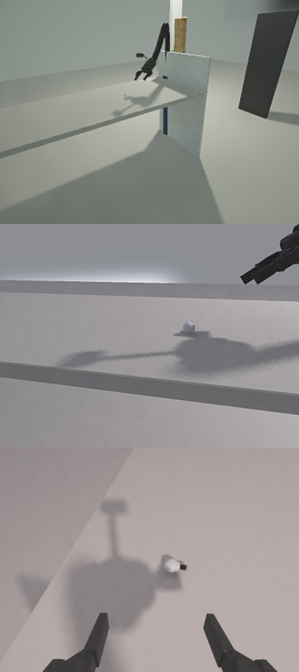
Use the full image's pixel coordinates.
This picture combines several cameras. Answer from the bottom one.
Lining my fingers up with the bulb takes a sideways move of 0.036 m right.
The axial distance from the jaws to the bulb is 0.129 m.
